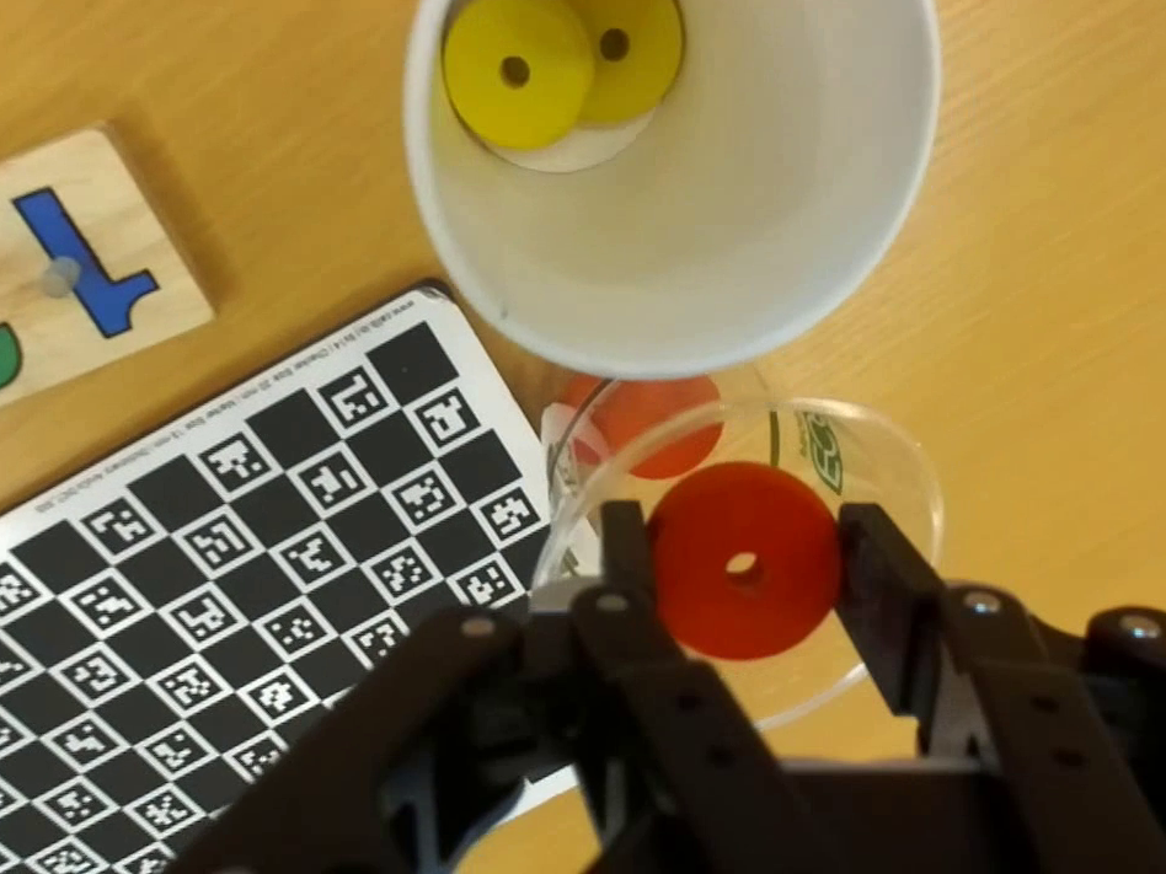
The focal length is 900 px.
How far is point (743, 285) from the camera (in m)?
0.185
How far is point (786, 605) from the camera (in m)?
0.167
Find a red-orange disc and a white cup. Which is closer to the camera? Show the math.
Red-orange disc: pixel (743, 534), depth ≈ 16.6 cm
White cup: pixel (661, 261), depth ≈ 20.4 cm
Comparison: 16.6 < 20.4
Closer to the camera: red-orange disc
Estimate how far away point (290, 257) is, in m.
0.247
